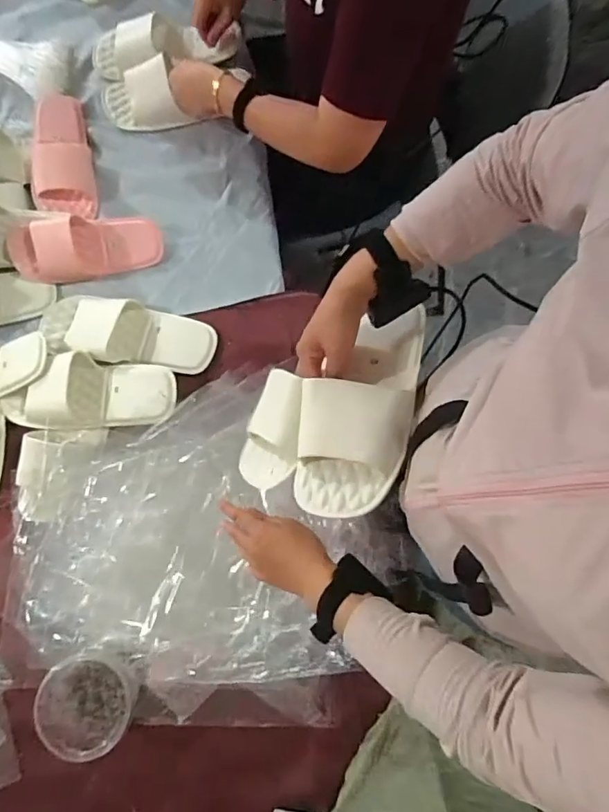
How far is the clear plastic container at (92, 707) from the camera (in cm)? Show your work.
Edge pixels: (85, 652), (85, 762)
Real span across the view ~ 13.9 cm
Apparent span = 762 - 652 = 110 px
Focal length ~ 490 px
Depth = focal length * real span / apparent span = 490 * 13.9 / 110 = 61.9 cm
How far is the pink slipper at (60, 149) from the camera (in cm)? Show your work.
Edge pixels: (65, 95), (65, 212)
Real span across the view ~ 19.6 cm
Apparent span = 212 - 95 = 117 px
Depth = focal length * real span / apparent span = 490 * 19.6 / 117 = 82.1 cm
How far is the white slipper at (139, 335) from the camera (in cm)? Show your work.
Edge pixels: (40, 322), (217, 347)
Real span across the view ~ 27.9 cm
Apparent span = sqrt((217 - 40)**2 + (347 - 322)**2) = 179 px
Depth = focal length * real span / apparent span = 490 * 27.9 / 179 = 76.4 cm
